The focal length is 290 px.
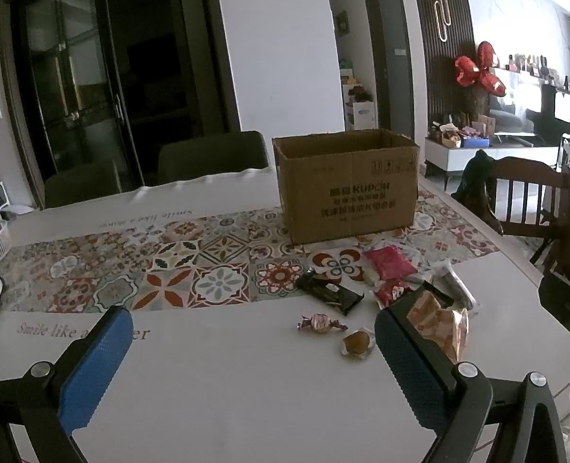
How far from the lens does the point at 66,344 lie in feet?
1.009

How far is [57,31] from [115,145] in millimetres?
947

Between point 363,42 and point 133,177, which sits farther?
point 363,42

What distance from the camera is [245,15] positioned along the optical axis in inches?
48.03

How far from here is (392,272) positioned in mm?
381

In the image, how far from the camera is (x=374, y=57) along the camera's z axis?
10.112ft

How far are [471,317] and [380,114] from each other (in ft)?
11.795

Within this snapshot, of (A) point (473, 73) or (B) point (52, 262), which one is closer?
(B) point (52, 262)

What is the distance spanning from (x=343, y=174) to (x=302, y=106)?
48.71 inches

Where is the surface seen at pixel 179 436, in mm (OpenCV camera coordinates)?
(-94, 197, 216)

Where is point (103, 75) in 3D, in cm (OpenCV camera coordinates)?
(-107.3, -95.2, 133.5)

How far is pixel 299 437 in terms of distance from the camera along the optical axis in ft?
0.708

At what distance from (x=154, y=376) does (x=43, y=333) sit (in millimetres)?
235

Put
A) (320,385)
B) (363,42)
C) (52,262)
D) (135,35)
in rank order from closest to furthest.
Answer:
(320,385) < (52,262) < (135,35) < (363,42)

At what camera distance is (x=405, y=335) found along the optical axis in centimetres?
8.6

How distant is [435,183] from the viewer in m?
2.373

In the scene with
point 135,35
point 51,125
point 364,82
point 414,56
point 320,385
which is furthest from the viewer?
point 364,82

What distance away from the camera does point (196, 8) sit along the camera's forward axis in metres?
1.265

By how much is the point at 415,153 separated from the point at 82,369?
481mm

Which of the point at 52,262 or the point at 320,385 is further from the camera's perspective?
the point at 52,262

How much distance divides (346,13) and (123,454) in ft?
15.492

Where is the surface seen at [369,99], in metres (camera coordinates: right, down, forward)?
(1.156, -1.732, 3.512)

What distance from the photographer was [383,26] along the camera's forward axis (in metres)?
2.739
